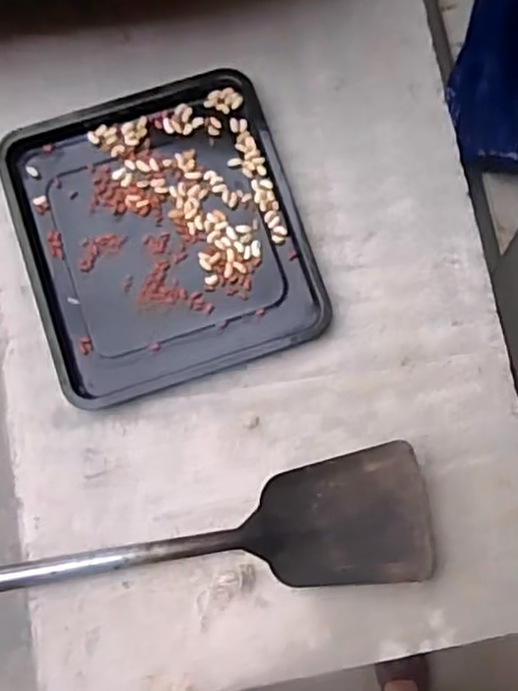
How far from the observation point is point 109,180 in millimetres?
731

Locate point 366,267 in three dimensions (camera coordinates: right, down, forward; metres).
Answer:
(0.110, -0.073, 0.680)

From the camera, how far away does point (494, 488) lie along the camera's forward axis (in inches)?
24.01

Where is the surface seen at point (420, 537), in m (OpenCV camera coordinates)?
(0.144, 0.171, 0.574)

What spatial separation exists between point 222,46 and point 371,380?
0.387 m

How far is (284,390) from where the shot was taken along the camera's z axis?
25.92 inches

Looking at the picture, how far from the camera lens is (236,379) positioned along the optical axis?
2.195ft

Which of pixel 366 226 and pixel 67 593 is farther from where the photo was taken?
pixel 366 226

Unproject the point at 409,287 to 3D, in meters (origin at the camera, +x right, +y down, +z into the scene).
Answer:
(0.151, -0.054, 0.670)

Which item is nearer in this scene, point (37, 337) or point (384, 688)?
point (37, 337)

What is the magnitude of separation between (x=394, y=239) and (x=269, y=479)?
26.7cm

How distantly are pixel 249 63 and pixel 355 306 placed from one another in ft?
0.924

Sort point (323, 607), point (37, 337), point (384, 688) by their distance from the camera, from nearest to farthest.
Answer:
1. point (323, 607)
2. point (37, 337)
3. point (384, 688)

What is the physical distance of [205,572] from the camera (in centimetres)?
61.8

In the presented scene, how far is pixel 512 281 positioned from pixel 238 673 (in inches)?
28.31

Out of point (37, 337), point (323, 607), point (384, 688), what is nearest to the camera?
point (323, 607)

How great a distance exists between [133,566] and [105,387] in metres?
0.171

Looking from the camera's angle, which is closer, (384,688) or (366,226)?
(366,226)

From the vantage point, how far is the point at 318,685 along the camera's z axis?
1106mm

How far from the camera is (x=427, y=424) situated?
62.9 cm

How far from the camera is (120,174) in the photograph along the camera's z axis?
2.399 ft

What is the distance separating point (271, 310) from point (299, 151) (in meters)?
0.172

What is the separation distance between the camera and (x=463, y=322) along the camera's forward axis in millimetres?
655
